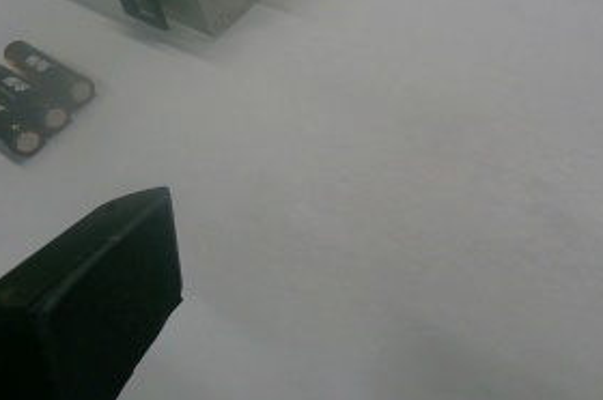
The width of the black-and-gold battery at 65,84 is 1.6cm.
